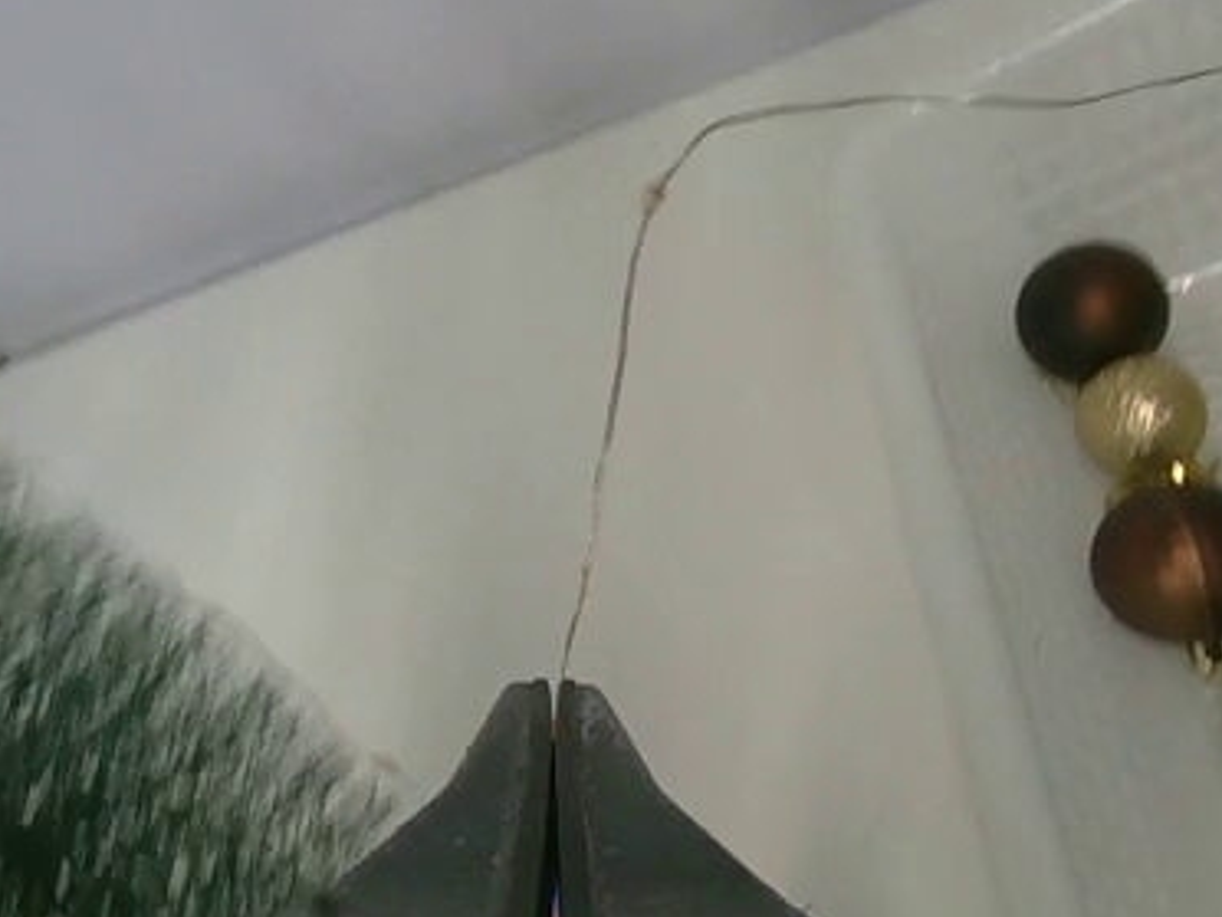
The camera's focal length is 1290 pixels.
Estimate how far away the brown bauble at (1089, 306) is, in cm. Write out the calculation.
Actual size ≈ 3.8 cm
Edges: (1065, 252), (1114, 359)
Apparent size = √((1114 − 1065)² + (359 − 252)²) = 118 px
Distance = focal length × actual size ÷ apparent size = 1290 × 3.8 ÷ 118 = 41.5 cm
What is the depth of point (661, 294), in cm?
58.5
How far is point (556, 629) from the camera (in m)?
0.519
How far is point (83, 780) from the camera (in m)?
0.196
